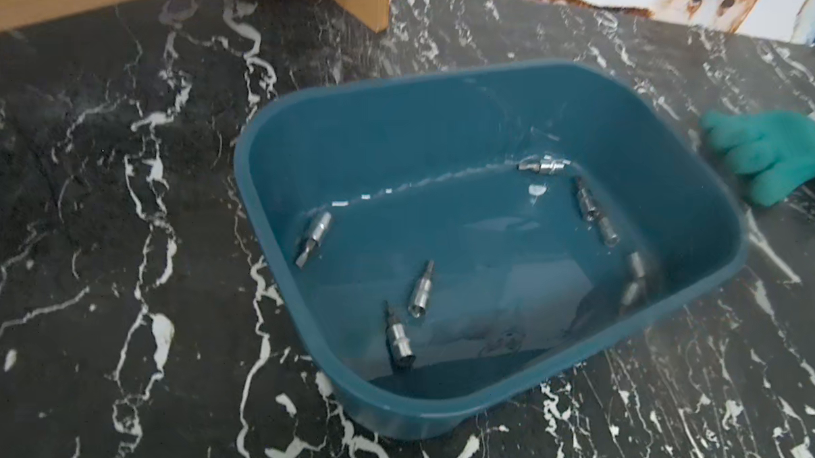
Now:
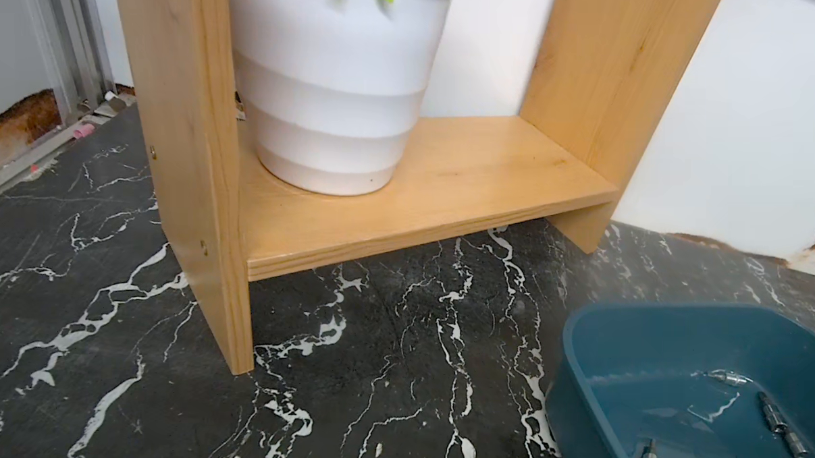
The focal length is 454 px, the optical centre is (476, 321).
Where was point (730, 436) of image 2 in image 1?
[539, 237]
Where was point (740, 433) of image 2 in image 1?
[553, 229]
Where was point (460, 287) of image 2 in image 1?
[169, 105]
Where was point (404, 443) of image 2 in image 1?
[56, 341]
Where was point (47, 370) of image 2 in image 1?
out of view
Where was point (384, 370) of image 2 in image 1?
[26, 246]
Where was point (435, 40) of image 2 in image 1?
out of view
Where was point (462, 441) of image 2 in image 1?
[154, 319]
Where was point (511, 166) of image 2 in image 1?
out of view
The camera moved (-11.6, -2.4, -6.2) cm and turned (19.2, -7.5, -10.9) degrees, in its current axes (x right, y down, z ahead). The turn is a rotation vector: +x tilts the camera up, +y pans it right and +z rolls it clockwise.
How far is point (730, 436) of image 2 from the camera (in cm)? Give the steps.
In image 1: (539, 237)
Lens distortion: small
Corrected for the turn = (539, 237) rotated by (-19.2, 7.5, 10.9) degrees = (602, 409)
Shift in x = 602 - 730 = -128 px
Pixels from centre = 602 - 476 = 126 px
Depth = (focal length * move right - pixels from centre * move ahead) / shift = (454 * (-11.6) - 126 * (-6.2)) / (-128) = (-5266.4 - (-781.2)) / (-128) = -4485.2 / (-128) = 35.0 cm
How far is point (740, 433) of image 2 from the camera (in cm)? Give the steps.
In image 1: (553, 229)
Lens distortion: small
Corrected for the turn = (553, 229) rotated by (-19.2, 7.5, 10.9) degrees = (617, 404)
Shift in x = 617 - 740 = -123 px
Pixels from centre = 617 - 476 = 141 px
Depth = (focal length * move right - pixels from centre * move ahead) / shift = (454 * (-11.6) - 141 * (-6.2)) / (-123) = (-5266.4 - (-874.2)) / (-123) = -4392.2 / (-123) = 35.7 cm
